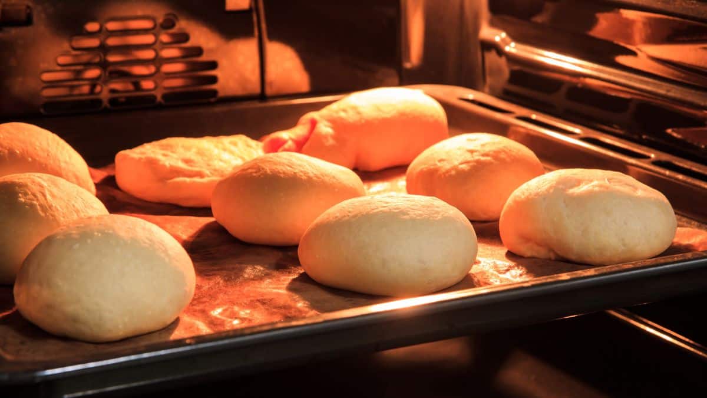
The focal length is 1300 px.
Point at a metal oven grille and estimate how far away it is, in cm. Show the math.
Pixel: (128, 67)
Endpoints: (39, 77), (215, 60)
Size in pixels = √((215 - 39)² + (77 - 60)²) = 177 px
Actual size ≈ 14.0 cm
Distance from the camera = focal length · actual size / size in pixels = 1300 · 14.0 / 177 = 102.8 cm
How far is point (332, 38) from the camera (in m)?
1.10
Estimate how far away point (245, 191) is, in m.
0.90
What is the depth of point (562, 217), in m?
0.85
